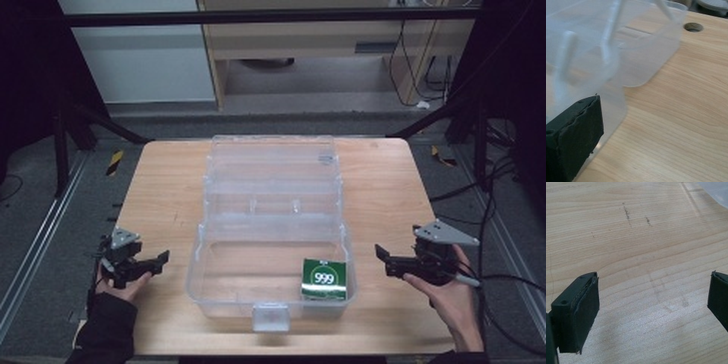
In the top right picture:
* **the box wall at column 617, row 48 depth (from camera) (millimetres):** 177
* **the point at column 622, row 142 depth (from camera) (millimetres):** 216
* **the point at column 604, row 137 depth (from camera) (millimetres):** 219
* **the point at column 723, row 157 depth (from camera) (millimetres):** 184
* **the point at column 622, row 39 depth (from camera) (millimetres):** 381
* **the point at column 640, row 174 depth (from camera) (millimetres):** 187
